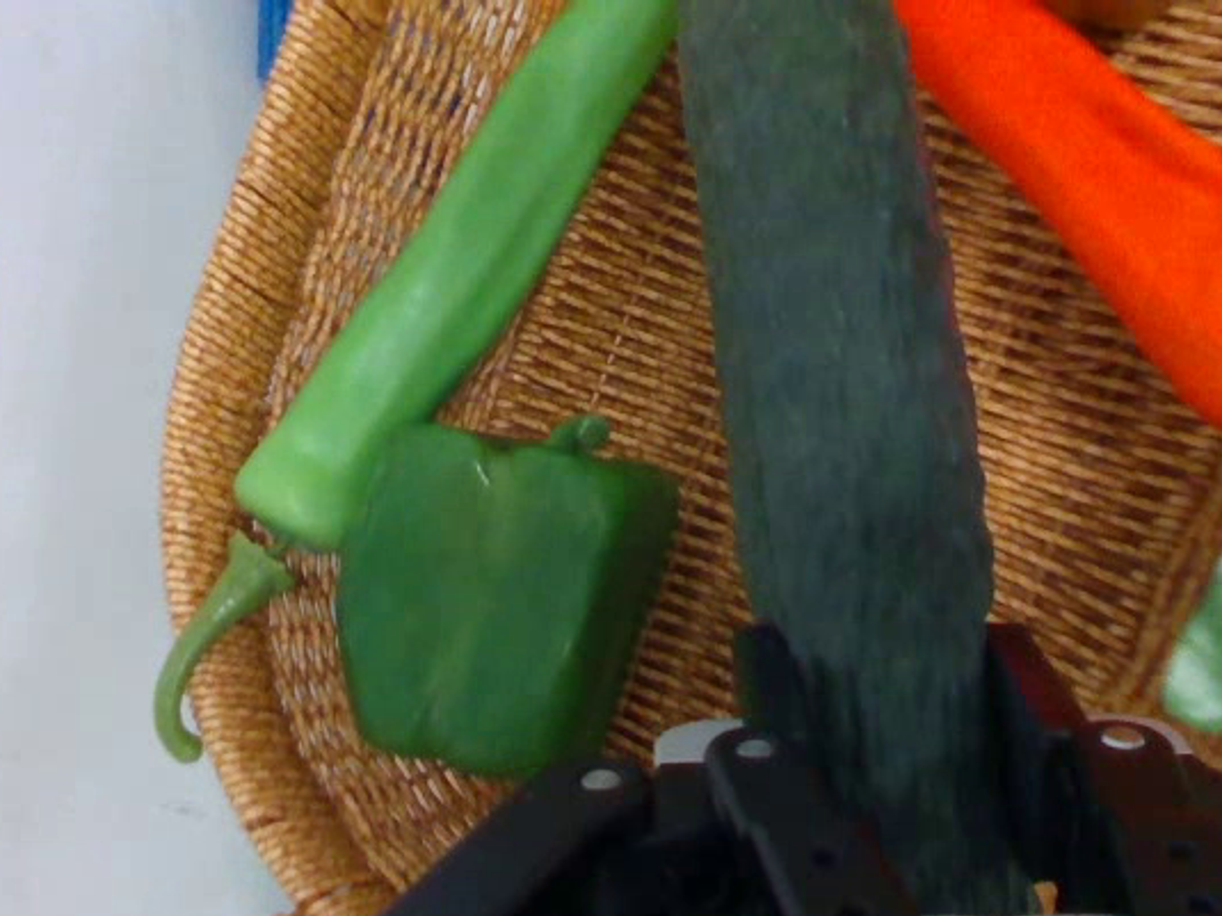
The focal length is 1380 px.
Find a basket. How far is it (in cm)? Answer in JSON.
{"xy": [343, 161], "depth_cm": 33.0}
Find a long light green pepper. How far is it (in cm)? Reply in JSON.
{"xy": [467, 272], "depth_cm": 31.8}
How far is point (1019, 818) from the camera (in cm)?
16.8
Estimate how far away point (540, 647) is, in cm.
29.4
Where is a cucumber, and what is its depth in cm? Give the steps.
Position in the image: (843, 455)
Endpoints: (732, 473), (977, 440)
Span in the image = √((977 − 732)² + (473 − 440)²) = 247 px
Real span ≈ 3.3 cm
Distance from the camera = focal length × real span / span in the image = 1380 × 3.3 / 247 = 18.4 cm
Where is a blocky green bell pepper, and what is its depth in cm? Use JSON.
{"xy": [492, 597], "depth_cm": 29.5}
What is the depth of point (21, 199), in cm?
42.2
